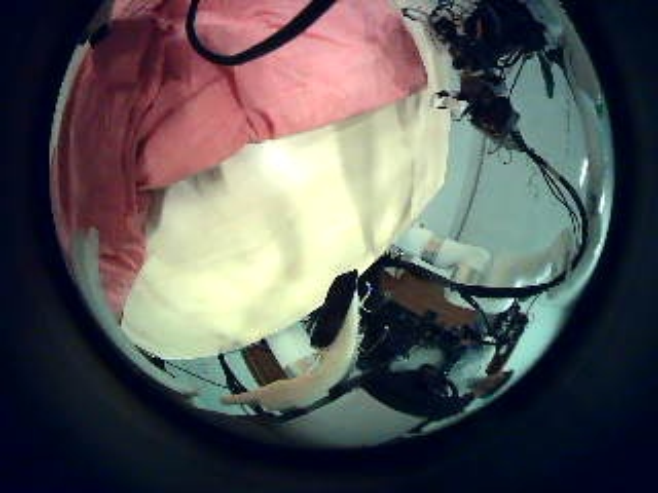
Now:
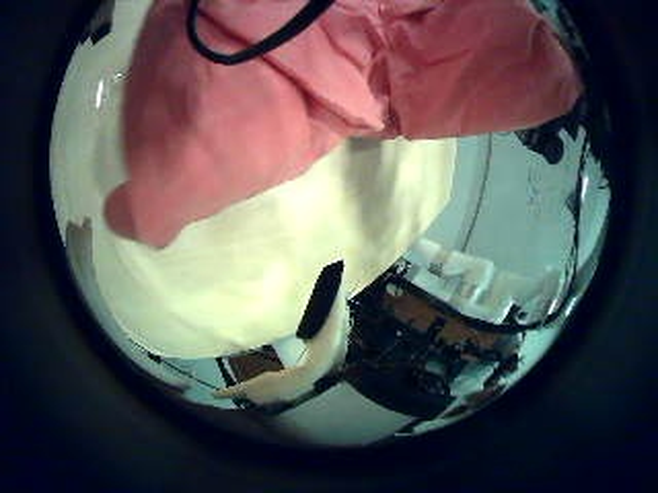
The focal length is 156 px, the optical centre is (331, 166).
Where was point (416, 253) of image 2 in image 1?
[408, 242]
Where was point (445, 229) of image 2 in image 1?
[440, 212]
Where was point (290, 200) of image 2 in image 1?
[247, 209]
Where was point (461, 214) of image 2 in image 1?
[457, 196]
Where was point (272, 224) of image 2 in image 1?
[232, 234]
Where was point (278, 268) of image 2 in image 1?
[250, 273]
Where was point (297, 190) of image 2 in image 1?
[252, 198]
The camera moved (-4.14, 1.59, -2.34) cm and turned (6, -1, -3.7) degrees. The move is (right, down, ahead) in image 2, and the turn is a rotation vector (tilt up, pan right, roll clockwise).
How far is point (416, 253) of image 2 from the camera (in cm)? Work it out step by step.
Same point in image 1: (408, 242)
Lens distortion: too large to triangulate
Depth by eye ≈ 41.6 cm
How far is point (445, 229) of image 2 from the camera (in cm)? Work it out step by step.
Same point in image 1: (440, 212)
Lens distortion: too large to triangulate
Depth by eye ≈ 106.7 cm
